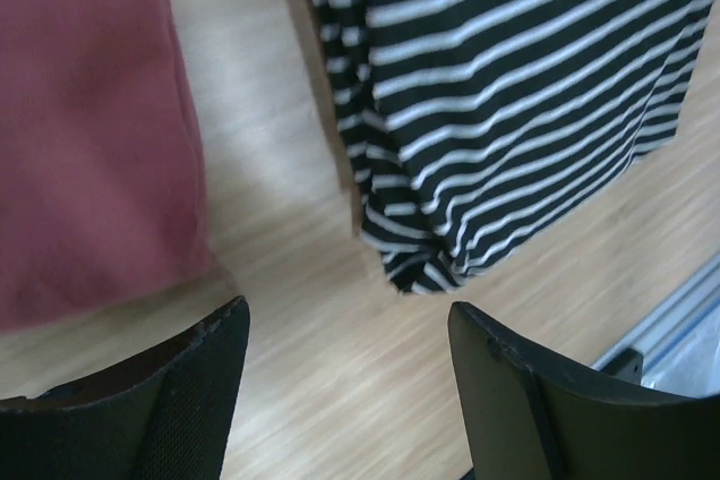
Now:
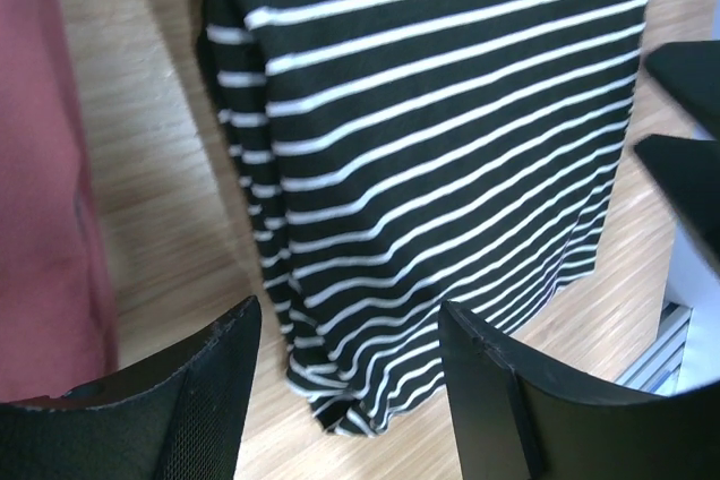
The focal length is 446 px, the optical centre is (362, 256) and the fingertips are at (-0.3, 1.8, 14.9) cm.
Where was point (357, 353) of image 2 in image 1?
[438, 188]
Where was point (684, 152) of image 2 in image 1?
out of view
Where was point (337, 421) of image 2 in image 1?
[414, 280]
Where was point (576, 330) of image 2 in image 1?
[648, 217]
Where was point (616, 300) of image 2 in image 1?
[693, 188]
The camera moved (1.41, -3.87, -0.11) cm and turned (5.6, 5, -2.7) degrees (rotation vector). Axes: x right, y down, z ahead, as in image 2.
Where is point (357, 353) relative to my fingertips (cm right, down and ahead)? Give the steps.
Match in image 1: (438, 188)
Lens distortion: small
Corrected for the turn = (438, 188) rotated by (-5.6, -5, 2.7) degrees = (400, 235)
Parallax in y = 235 - 353 = -118 px
Pixels from centre = 235 - 256 = -21 px
Depth = (focal length · move down - pixels from centre · move ahead) / parallax = (446 · (-3.87) - (-21) · (-0.11)) / (-118) = (-1726.02 - 2.31) / (-118) = -1728.33 / (-118) = 14.6 cm
Right of the camera = (x - centre x) · depth / focal length = (357 - 362) · 14.6 / 446 = -0.2 cm
Down from the camera = (y - centre y) · depth / focal length = (353 - 256) · 14.6 / 446 = 3.2 cm
Offset = (right, down, depth) - fingertips = (-0.2, 3.2, 14.6) - (-0.3, 1.8, 14.9) = (0.1, 1.4, -0.3) cm
If I closed now, would that point be between the fingertips? yes
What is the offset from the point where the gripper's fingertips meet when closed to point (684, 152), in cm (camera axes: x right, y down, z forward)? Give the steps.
Match in image 1: out of view, so can't triangulate
Depth ≈ 21.8 cm
Right of the camera ≈ 16.0 cm
Down from the camera ≈ -5.2 cm
Offset = (right, down, depth) - fingertips = (16.0, -5.2, 21.8) - (-0.3, 1.8, 14.9) = (16.3, -7.0, 6.9) cm
If I closed now, would that point be between the fingertips? no
